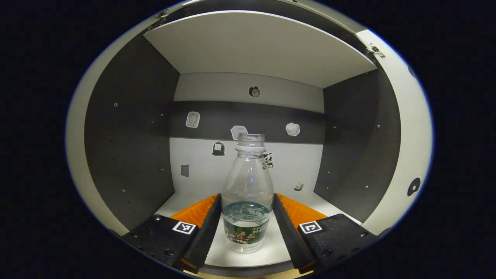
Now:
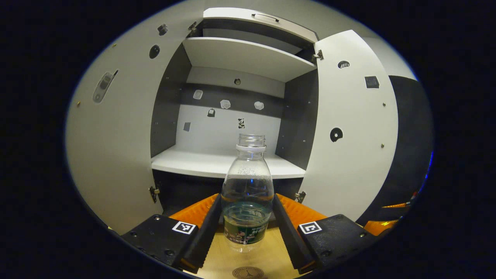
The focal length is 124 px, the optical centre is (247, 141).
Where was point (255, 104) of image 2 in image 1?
[288, 127]
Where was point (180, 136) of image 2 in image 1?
[178, 184]
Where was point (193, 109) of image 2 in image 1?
[190, 143]
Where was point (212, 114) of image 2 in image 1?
[220, 150]
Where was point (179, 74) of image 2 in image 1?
[153, 91]
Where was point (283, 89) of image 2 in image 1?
[322, 100]
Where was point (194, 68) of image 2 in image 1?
[183, 76]
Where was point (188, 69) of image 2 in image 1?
[172, 79]
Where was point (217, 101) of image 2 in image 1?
[225, 128]
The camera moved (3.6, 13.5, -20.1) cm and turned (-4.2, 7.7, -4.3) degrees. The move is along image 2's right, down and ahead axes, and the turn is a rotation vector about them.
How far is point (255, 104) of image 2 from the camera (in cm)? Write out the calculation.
Match in image 1: (288, 127)
Lens distortion: too large to triangulate
Estimated depth ≈ 56.4 cm
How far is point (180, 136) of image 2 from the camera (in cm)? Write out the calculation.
Match in image 1: (178, 184)
Lens distortion: too large to triangulate
Estimated depth ≈ 50.2 cm
